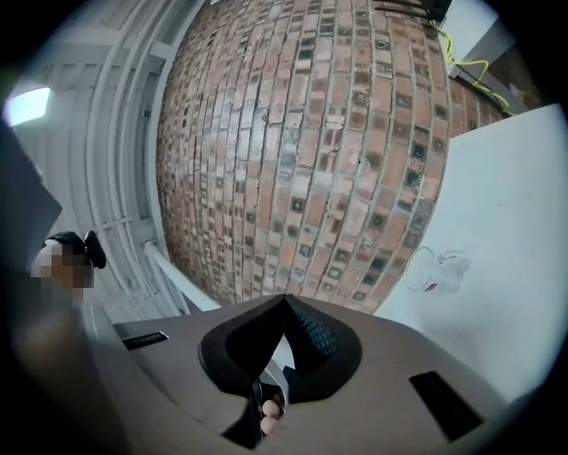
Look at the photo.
1. depth of point (254, 162)
A rough figure will do.
Roughly 0.50 m
2. If I drew a straight line from point (254, 162) to point (279, 221), how long would it be? A rough figure will do.
Roughly 0.26 m
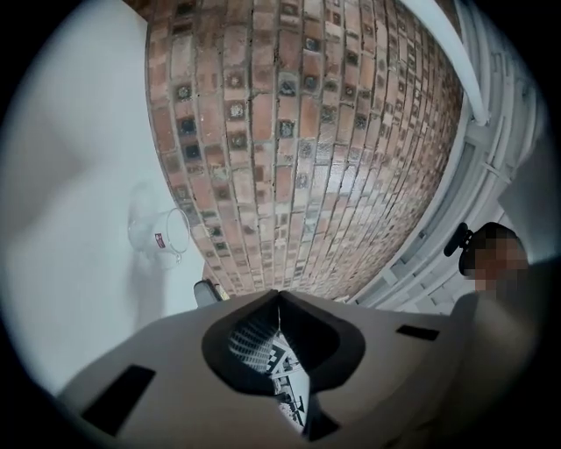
3. depth of point (364, 212)
A rough figure will do.
Roughly 0.65 m
4. If I drew a straight line from point (379, 283) to point (242, 203), how long would it be? A rough figure will do.
Roughly 2.96 m
